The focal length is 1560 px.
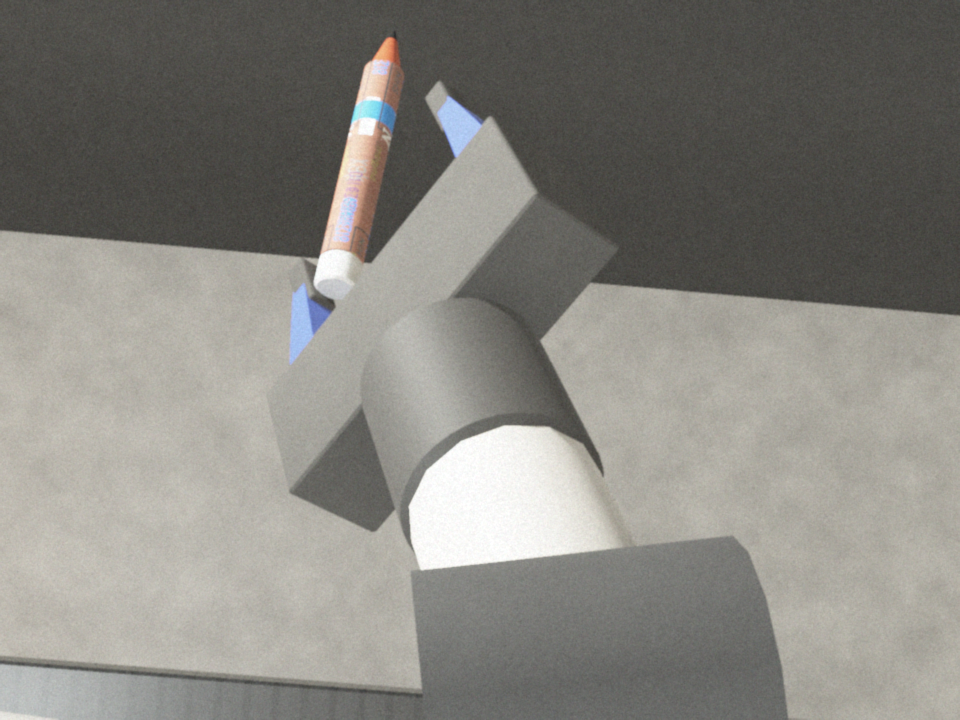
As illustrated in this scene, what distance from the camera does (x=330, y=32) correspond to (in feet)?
2.84

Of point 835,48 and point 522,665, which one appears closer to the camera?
point 522,665

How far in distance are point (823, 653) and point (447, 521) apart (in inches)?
51.11

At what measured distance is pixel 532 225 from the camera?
423 millimetres

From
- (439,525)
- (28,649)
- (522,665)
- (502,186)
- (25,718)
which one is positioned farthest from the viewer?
(28,649)

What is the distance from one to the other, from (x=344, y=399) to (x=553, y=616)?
0.15 meters

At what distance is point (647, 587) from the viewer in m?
0.32

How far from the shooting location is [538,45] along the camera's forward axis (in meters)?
0.86

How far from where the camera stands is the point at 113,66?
38.14 inches

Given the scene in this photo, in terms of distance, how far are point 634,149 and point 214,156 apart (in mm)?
332

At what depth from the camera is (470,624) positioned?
31.4cm

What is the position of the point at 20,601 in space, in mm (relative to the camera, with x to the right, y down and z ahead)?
(-458, 241, 1556)

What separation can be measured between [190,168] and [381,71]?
700mm

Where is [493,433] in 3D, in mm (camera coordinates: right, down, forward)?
(3, 18, 378)

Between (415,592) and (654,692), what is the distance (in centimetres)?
5.3

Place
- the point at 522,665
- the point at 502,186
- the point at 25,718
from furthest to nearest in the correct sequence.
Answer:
the point at 25,718 → the point at 502,186 → the point at 522,665

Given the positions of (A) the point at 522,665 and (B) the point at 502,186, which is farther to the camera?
(B) the point at 502,186

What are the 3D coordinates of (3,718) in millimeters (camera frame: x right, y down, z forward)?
(-248, 186, 812)

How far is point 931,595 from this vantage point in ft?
5.24

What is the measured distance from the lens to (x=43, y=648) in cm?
155.2

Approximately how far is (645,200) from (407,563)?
52.9 cm

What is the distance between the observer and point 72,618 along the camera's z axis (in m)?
1.56
